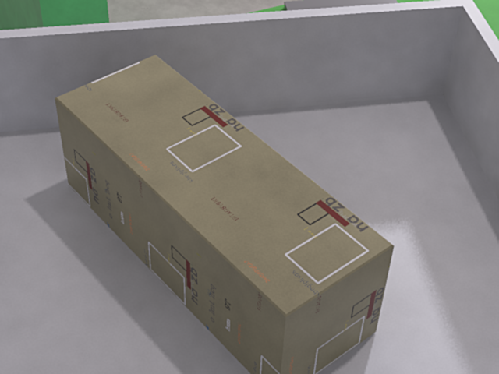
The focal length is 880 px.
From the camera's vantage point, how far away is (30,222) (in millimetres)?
515

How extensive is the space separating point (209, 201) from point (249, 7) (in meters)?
1.965

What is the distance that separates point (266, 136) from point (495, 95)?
0.147m

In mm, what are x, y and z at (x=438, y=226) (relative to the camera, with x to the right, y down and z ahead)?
(112, 23, 522)

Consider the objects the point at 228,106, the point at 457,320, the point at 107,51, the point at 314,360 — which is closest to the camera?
the point at 314,360

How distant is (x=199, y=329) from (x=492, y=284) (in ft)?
0.544

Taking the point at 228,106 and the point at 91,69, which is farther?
the point at 228,106

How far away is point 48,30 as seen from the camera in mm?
532

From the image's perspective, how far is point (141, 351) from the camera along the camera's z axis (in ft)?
1.482

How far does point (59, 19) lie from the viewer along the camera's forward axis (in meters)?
1.567

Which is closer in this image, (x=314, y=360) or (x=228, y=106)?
(x=314, y=360)

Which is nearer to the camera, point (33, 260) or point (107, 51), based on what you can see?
point (33, 260)

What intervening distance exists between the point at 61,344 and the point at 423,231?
217 mm

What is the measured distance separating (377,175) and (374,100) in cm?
7.6

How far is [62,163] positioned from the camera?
0.553m

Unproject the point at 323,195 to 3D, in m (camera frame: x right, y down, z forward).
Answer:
(0.037, 0.004, 0.440)

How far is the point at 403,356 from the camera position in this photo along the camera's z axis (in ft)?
1.489

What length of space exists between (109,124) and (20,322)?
11.5cm

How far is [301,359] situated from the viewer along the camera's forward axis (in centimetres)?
42.1

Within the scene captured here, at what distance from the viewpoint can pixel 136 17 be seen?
228.8cm

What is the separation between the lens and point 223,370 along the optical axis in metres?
0.444

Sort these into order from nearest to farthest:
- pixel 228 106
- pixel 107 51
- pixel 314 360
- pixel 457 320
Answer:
pixel 314 360 < pixel 457 320 < pixel 107 51 < pixel 228 106

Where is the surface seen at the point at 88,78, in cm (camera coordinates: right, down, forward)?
(-10.2, -6.9, 55.5)
